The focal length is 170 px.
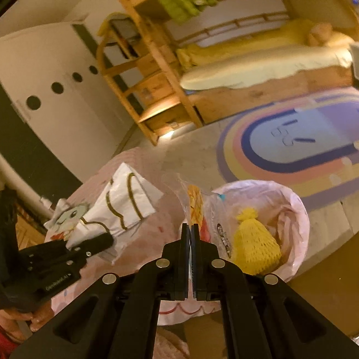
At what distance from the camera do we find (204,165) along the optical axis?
978 millimetres

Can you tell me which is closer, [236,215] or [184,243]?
[184,243]

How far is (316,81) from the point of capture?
827 millimetres

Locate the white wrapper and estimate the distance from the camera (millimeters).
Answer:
[124,204], 180 millimeters

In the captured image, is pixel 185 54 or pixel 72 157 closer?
pixel 72 157

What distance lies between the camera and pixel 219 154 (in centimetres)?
98.1

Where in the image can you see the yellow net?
[253, 243]

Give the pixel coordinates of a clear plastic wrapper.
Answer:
[195,199]

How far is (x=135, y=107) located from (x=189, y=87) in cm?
170.5

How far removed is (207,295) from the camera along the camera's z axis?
63 mm

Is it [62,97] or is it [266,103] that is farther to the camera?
[62,97]

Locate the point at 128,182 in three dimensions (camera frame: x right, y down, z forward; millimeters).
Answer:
(-56, 3, 181)

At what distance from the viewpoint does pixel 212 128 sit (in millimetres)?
1239

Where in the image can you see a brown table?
[334,257]

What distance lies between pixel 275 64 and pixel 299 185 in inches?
35.30

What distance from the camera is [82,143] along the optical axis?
1.505 meters

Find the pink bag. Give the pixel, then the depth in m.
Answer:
[295,199], 0.283 m

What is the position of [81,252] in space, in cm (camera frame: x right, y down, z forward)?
(-10.3, 7.4, 14.5)

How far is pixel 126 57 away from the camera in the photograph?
72.86 inches

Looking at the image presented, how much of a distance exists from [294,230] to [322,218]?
341mm

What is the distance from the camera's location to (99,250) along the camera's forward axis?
0.163 m

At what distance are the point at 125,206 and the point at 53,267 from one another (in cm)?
10.4
